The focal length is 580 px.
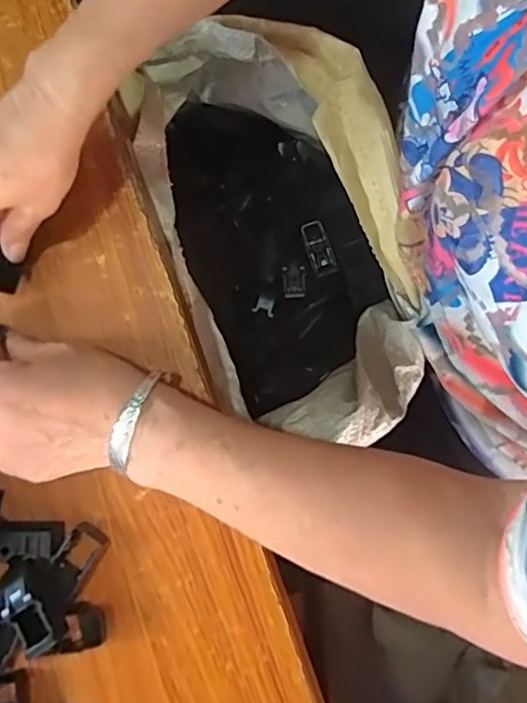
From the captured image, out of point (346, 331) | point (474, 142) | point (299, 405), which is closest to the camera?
point (474, 142)

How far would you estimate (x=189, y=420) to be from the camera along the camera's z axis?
1.181 ft

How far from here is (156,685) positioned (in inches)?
16.49

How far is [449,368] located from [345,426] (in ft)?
0.31

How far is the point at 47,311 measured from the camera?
1.379 ft

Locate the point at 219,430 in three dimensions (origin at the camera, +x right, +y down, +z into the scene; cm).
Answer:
(-2.6, 4.3, 36.0)

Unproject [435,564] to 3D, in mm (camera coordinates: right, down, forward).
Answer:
(84, 99, 309)

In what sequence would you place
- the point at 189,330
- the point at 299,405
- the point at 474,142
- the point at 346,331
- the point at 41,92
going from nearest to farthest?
1. the point at 474,142
2. the point at 41,92
3. the point at 189,330
4. the point at 299,405
5. the point at 346,331

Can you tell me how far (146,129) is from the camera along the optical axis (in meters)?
0.47

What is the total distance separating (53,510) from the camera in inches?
16.56

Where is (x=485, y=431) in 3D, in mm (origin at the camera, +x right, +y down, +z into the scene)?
(173, 57, 474)

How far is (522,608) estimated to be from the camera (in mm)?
289

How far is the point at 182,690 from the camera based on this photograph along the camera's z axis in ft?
1.37

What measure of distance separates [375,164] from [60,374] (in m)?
0.27

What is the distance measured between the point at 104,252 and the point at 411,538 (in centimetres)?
27.1

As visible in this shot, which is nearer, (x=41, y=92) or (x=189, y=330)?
(x=41, y=92)

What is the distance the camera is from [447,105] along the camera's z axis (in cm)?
29.7

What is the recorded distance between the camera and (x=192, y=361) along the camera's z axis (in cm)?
41.6

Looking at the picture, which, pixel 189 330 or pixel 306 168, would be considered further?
pixel 306 168

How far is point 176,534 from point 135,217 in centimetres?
21.8

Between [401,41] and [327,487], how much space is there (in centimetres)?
42.9

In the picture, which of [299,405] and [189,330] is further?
[299,405]

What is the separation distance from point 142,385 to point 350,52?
1.026 feet
